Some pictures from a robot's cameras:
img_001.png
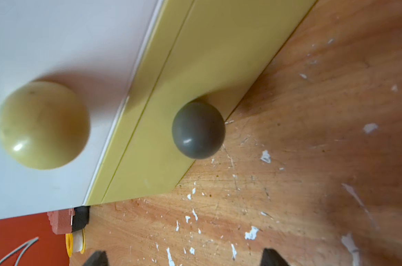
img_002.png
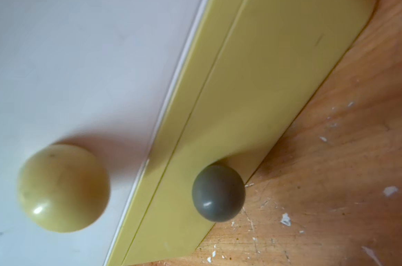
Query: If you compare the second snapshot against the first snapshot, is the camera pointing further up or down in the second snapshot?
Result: up
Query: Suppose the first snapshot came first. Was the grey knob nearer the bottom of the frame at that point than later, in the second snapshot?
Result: no
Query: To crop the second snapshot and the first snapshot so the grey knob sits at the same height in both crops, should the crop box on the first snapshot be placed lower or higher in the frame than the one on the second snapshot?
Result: higher
